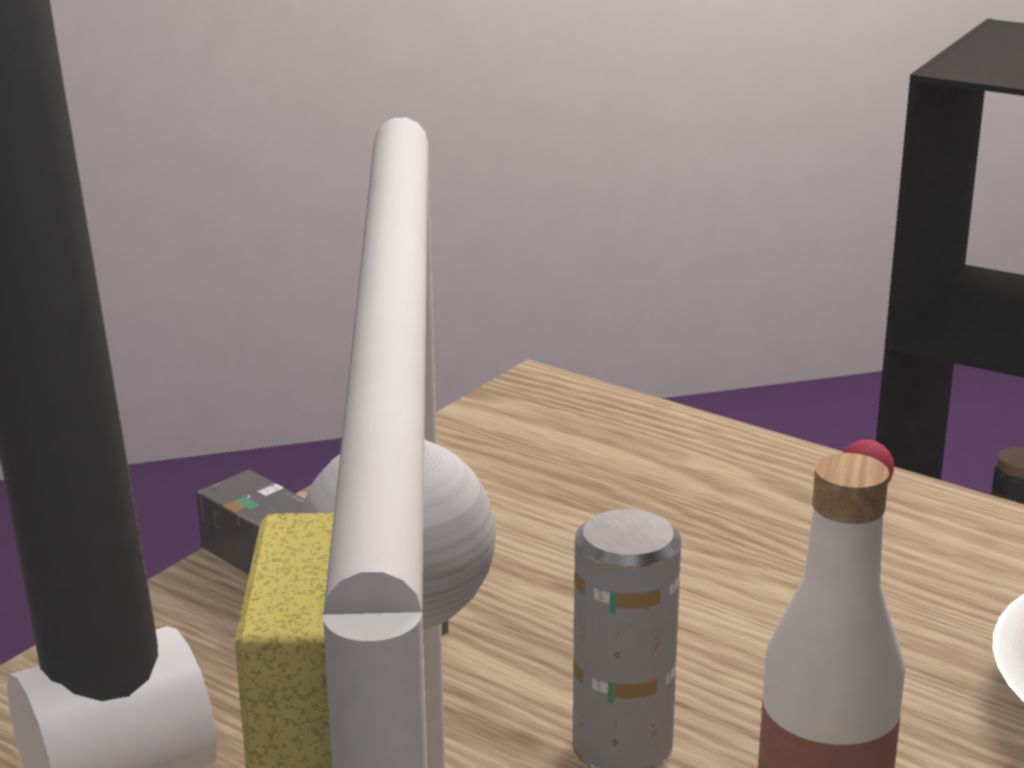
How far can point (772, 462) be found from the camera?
1.214 m

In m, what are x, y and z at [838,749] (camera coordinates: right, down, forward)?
(0.139, 0.155, 0.737)

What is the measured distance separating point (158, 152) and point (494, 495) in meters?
1.869

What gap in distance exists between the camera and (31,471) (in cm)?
71.4

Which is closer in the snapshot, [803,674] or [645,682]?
[803,674]

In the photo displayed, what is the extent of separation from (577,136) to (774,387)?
673 mm

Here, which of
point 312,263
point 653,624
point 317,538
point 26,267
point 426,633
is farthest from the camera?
point 312,263

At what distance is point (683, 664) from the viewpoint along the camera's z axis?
99.1 centimetres

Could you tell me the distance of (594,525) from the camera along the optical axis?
2.845 feet

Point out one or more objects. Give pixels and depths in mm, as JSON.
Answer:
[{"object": "bottle", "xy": [836, 635], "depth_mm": 724}]

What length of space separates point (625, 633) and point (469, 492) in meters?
0.307

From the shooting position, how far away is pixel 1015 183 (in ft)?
10.993

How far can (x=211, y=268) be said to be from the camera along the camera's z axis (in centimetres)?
299.7

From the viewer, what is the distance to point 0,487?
9.950 ft

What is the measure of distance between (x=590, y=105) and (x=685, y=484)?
1952 millimetres

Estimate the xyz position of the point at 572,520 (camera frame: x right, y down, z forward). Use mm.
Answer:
(40, 90, 1141)

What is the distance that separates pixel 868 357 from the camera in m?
3.429

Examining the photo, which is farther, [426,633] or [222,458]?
[222,458]
